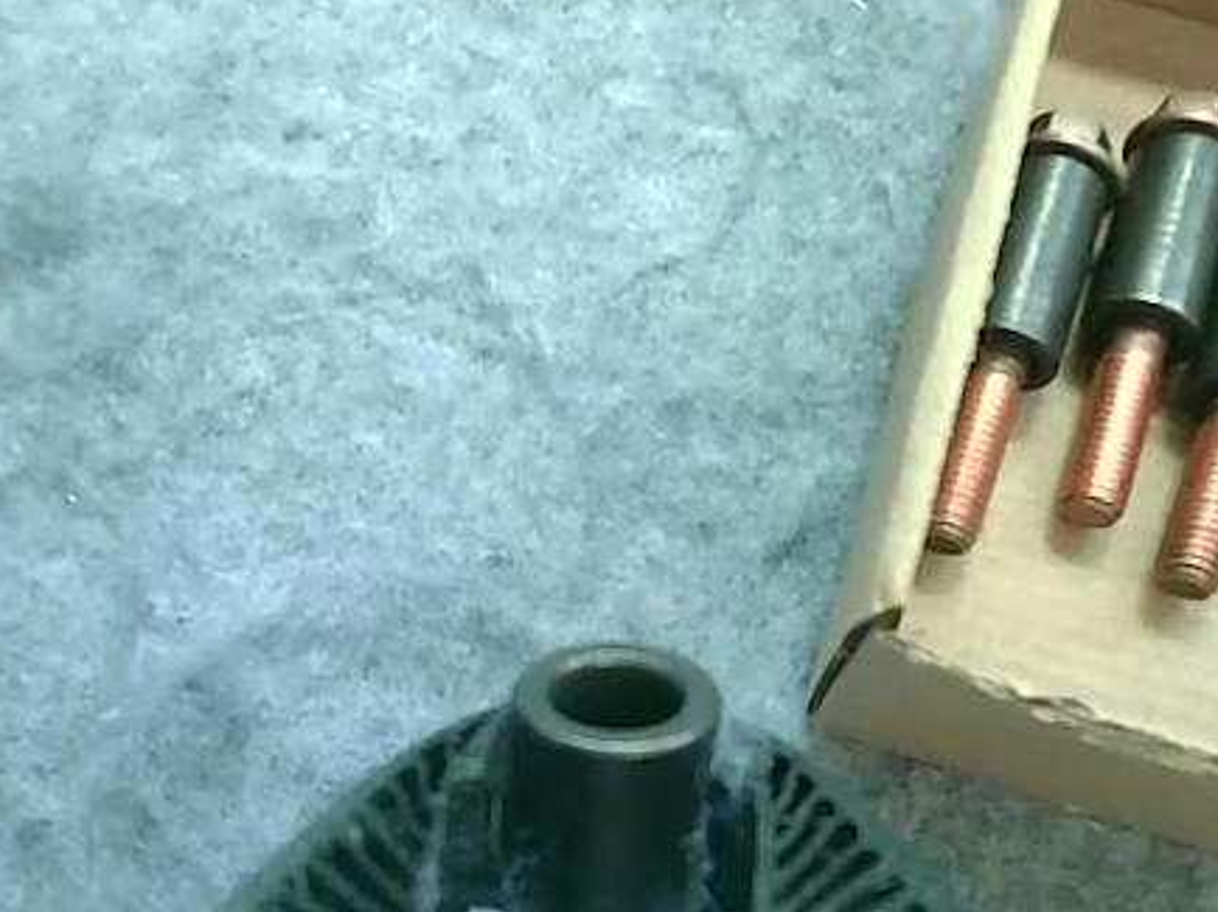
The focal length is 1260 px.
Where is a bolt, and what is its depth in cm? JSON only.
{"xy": [1191, 155], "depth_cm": 19.9}
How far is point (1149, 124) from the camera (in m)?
0.205
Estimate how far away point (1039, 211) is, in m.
0.195
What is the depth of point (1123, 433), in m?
0.187
